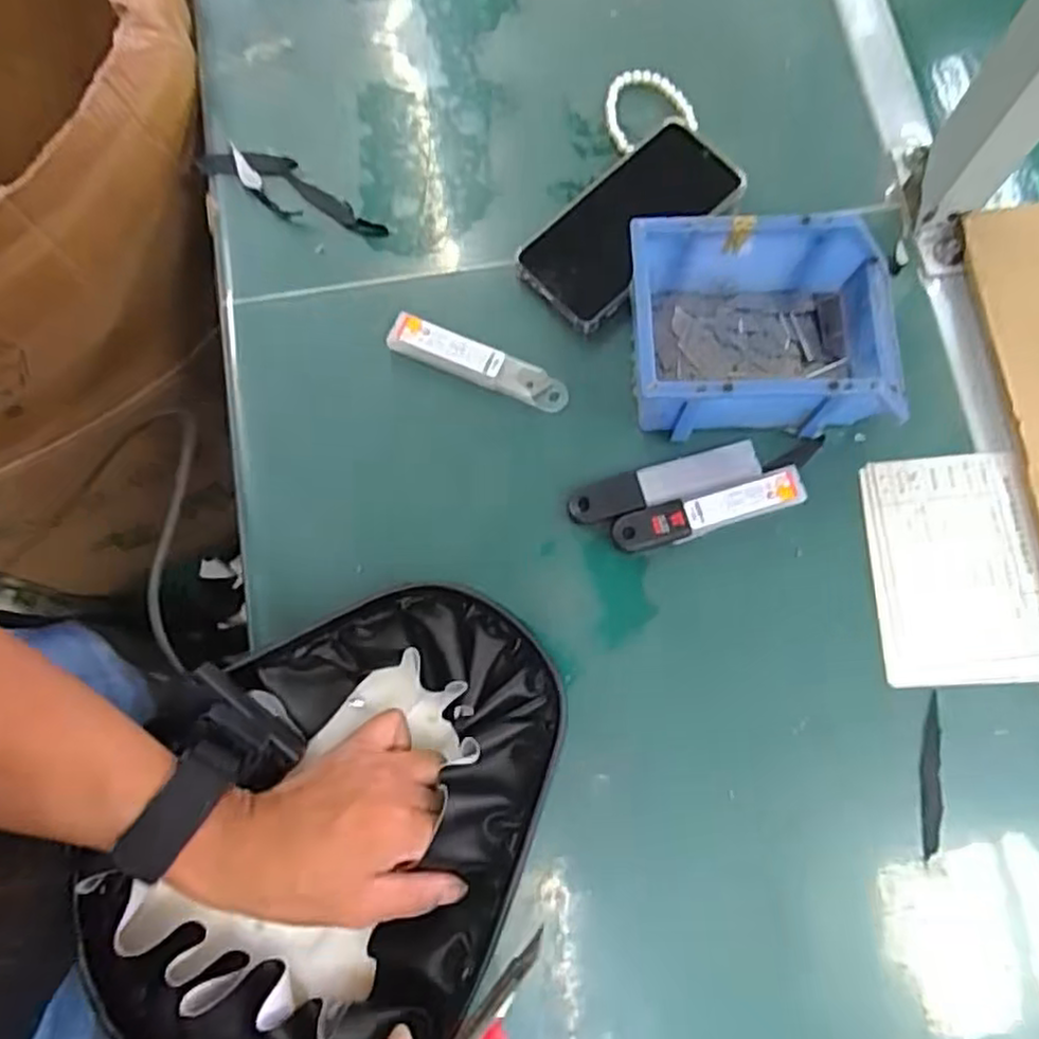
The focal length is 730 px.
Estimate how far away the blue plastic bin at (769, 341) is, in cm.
47.1
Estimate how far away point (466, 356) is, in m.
0.491
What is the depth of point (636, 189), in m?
0.503
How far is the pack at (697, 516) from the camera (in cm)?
47.7
